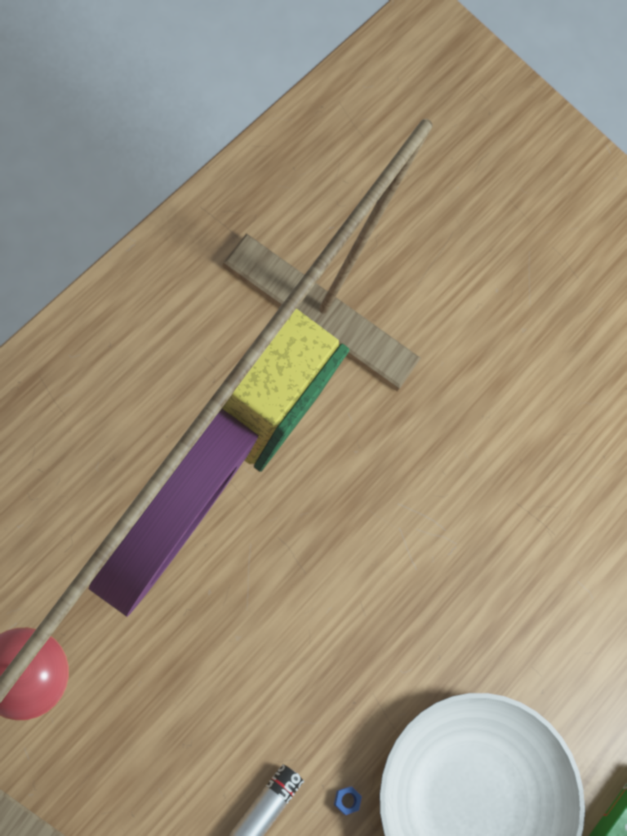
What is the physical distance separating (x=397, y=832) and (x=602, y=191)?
524 millimetres

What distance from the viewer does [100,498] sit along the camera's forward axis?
88.0 centimetres

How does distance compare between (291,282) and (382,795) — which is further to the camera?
(291,282)

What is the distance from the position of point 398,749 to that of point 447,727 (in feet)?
0.15

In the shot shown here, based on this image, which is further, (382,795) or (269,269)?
(269,269)

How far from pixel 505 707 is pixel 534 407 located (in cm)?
22.8

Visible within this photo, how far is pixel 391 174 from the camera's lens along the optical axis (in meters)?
0.66

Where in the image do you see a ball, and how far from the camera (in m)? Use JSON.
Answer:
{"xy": [35, 678], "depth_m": 0.573}

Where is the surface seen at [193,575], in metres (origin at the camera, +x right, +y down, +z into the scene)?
(-0.083, 0.109, 0.878)

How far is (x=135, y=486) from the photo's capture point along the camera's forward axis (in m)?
0.89

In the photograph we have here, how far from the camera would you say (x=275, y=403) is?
24.82 inches

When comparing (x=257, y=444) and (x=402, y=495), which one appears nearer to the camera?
(x=257, y=444)

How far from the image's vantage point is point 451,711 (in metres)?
0.87

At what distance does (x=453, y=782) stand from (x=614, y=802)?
11.7cm

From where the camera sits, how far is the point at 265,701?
0.86 m

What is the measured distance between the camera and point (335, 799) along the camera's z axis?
851mm

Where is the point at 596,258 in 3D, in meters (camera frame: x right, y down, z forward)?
(0.225, -0.127, 1.006)

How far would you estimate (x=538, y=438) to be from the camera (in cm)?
95.4
